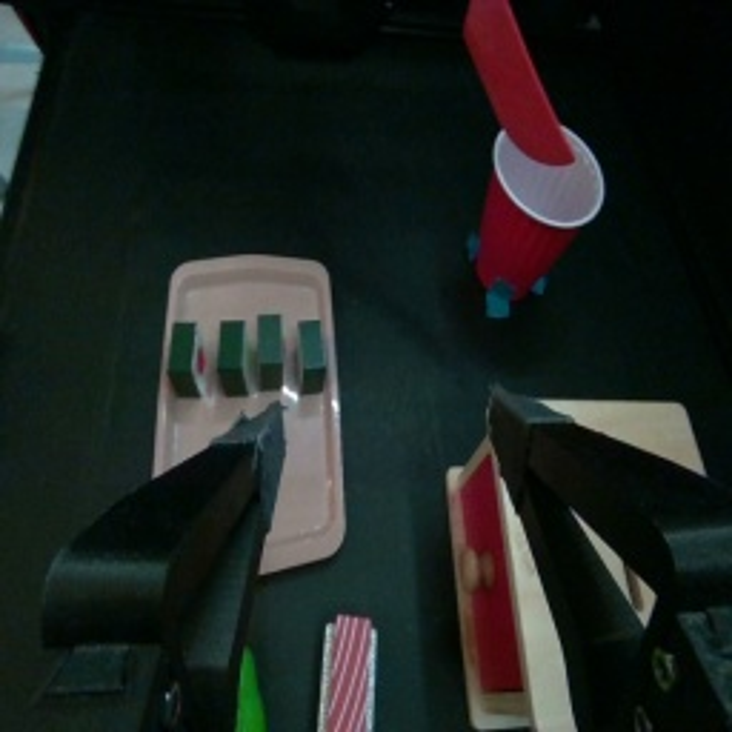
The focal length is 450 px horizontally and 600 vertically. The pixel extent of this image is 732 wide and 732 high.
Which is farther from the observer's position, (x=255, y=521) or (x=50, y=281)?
(x=50, y=281)

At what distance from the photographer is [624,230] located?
1.814ft

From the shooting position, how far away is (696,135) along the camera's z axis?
0.544 m

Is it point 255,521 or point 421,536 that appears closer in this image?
point 255,521

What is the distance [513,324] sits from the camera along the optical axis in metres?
0.469

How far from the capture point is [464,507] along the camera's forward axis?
35.3cm

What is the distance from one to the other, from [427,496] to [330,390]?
109 millimetres

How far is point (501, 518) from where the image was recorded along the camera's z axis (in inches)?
10.83

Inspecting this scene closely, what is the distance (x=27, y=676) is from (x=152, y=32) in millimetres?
542

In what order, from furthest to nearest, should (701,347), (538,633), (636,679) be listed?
1. (701,347)
2. (538,633)
3. (636,679)

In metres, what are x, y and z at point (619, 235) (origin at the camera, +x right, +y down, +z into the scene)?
(0.307, -0.117, 0.547)

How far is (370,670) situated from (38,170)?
0.479m

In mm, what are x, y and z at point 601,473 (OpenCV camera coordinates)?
(47, 17, 90)

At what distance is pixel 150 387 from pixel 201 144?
23.1 centimetres

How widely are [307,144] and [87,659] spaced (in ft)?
1.673

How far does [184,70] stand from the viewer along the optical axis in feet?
1.782

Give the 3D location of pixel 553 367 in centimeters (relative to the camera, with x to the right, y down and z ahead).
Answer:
(18.8, 0.3, 45.6)

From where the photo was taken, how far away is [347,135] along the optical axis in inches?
21.31

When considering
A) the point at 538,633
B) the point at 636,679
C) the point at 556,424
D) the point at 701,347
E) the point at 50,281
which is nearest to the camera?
the point at 636,679

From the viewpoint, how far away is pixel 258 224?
468mm

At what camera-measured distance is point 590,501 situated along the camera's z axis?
0.302 ft

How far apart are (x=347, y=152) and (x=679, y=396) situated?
0.415 metres

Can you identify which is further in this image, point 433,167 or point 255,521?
point 433,167
